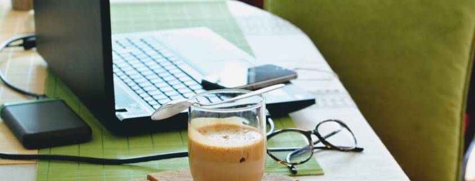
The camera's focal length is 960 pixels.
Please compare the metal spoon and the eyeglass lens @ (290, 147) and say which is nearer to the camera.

the metal spoon

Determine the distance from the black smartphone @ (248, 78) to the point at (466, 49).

0.4 meters

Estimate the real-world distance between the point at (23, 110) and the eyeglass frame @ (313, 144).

0.4 meters

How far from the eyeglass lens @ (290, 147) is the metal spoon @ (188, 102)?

0.2 meters

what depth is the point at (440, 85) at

1.5 meters

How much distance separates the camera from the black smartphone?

1.3 meters

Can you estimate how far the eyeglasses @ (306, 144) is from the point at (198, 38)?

0.4 meters

